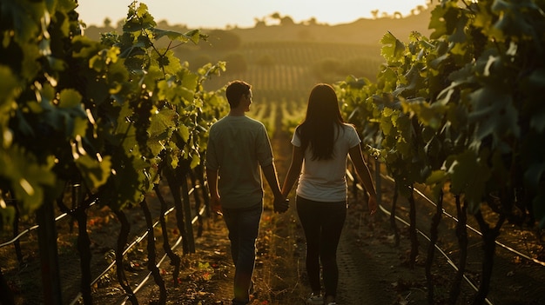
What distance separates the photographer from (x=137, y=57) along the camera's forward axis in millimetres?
5629

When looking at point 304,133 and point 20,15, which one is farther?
point 304,133

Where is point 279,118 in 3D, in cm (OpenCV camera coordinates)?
(57, -262, 4844)

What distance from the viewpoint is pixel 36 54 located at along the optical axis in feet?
9.90

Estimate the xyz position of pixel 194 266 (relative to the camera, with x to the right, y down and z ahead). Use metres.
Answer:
(-1.02, 1.50, 8.25)

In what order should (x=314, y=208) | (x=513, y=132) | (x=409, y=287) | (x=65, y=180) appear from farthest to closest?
(x=409, y=287)
(x=314, y=208)
(x=65, y=180)
(x=513, y=132)

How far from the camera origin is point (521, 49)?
355 centimetres

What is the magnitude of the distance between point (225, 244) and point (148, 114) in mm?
5623

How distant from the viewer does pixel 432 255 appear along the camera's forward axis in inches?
252

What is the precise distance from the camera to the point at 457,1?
3986 mm

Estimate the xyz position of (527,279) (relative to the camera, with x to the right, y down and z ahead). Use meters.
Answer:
(2.83, 1.41, 6.97)

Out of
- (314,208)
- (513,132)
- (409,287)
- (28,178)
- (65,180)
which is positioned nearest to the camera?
(28,178)

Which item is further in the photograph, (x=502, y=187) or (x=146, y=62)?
(x=146, y=62)

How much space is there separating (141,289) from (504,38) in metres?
5.12

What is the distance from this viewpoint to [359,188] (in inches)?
546

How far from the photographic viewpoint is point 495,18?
11.6 feet

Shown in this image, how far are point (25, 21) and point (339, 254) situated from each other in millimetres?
6909

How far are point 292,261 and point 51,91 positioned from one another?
225 inches

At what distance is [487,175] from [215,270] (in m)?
5.00

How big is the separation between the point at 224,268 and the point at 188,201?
1466 mm

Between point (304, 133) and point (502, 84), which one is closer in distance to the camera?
point (502, 84)

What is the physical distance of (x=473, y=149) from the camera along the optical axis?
11.3ft

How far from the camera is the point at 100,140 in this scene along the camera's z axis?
3.87 m
